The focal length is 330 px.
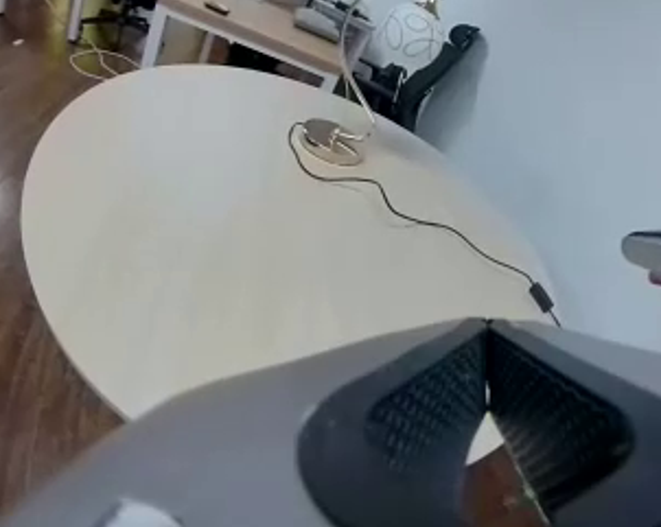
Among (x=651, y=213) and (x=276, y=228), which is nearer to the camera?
(x=276, y=228)

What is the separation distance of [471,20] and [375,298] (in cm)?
201.4

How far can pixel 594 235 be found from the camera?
2.691ft

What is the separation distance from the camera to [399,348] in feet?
0.319

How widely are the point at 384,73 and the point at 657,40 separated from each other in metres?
1.431

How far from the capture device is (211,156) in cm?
55.1

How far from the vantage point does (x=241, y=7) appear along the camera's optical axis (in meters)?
1.261

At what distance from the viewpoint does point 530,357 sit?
0.082 metres

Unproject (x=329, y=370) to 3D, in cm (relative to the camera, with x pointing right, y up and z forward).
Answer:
(-0.1, -2.7, 9.1)

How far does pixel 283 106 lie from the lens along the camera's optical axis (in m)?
0.780

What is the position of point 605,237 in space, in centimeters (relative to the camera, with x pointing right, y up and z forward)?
(81.6, 3.4, 78.2)

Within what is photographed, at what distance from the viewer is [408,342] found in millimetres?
100

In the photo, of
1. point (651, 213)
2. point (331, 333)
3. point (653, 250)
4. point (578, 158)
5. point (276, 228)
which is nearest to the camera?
point (653, 250)

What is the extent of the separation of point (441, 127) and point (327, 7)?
193.7 cm

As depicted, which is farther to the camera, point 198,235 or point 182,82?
point 182,82

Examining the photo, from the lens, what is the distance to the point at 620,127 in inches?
27.74

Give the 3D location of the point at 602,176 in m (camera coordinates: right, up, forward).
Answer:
(0.847, 0.242, 0.780)

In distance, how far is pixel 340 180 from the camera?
2.129 ft

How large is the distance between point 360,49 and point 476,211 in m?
2.870

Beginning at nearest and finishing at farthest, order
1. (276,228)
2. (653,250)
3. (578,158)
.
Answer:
(653,250) → (276,228) → (578,158)

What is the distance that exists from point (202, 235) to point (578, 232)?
104.5 cm

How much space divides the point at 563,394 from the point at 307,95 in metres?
0.962
